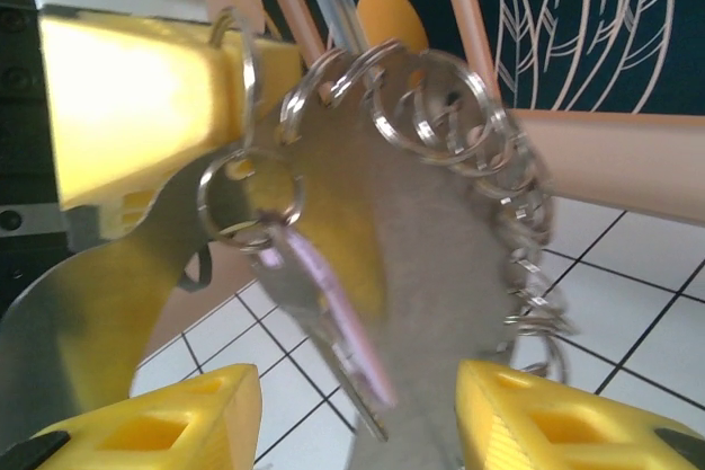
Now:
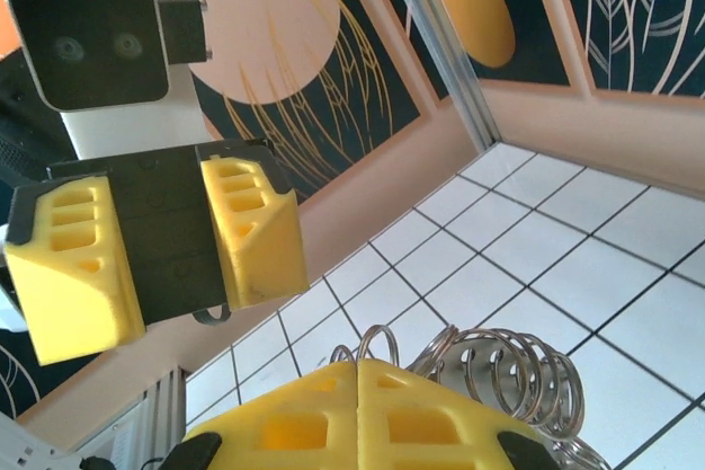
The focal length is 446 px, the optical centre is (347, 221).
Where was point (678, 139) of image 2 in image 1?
[573, 150]
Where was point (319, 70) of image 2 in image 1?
hidden
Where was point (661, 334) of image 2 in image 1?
[581, 311]
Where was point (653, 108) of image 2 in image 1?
[553, 123]
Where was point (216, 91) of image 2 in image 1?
hidden
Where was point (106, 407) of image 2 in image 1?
out of view
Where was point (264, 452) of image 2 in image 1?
on the gripper
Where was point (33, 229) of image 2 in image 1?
moved
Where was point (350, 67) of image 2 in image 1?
hidden
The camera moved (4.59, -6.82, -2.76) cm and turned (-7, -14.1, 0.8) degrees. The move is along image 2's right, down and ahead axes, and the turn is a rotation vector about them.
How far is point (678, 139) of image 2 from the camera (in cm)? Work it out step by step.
In image 1: (573, 150)
Lens distortion: small
Without the rotation = (573, 150) rotated by (7, 14.1, -0.8) degrees = (744, 69)
Shift in y = 69 − 139 = -70 px
Pixels from centre = 69 − 221 = -152 px
Depth = (focal length × move down − pixels from centre × move ahead) ÷ shift = (446 × (-6.82) − (-152) × (-2.76)) ÷ (-70) = (-3041.72 − 419.52) ÷ (-70) = -3461.24 ÷ (-70) = 49.4 cm
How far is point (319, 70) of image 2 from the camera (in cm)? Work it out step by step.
In image 1: hidden, so can't triangulate
Depth by eye ≈ 72.8 cm
